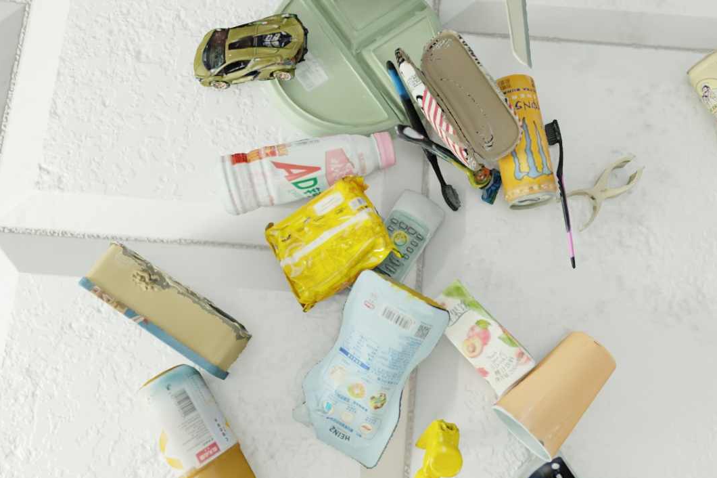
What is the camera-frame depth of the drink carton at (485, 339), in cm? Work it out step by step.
Edges: (442, 292), (518, 381)
Real span parallel to the image plane ≈ 12.6 cm
Span in pixels = √((518 − 442)² + (381 − 292)²) = 117 px
Focal length ≈ 620 px
Depth = focal length × real span ÷ span in pixels = 620 × 12.6 ÷ 117 = 66.8 cm
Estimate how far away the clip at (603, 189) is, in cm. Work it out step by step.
Edges: (633, 156), (581, 229)
Real span parallel to the image plane ≈ 10.4 cm
Span in pixels = √((633 − 581)² + (229 − 156)²) = 90 px
Depth = focal length × real span ÷ span in pixels = 620 × 10.4 ÷ 90 = 71.6 cm
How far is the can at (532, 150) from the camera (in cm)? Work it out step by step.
Edges: (509, 75), (533, 207)
Real span parallel to the image plane ≈ 15.3 cm
Span in pixels = √((533 − 509)² + (207 − 75)²) = 134 px
Depth = focal length × real span ÷ span in pixels = 620 × 15.3 ÷ 134 = 70.8 cm
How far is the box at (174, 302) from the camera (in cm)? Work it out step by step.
Edges: (97, 261), (238, 356)
Real span parallel to the image plane ≈ 17.8 cm
Span in pixels = √((238 − 97)² + (356 − 261)²) = 170 px
Depth = focal length × real span ÷ span in pixels = 620 × 17.8 ÷ 170 = 64.9 cm
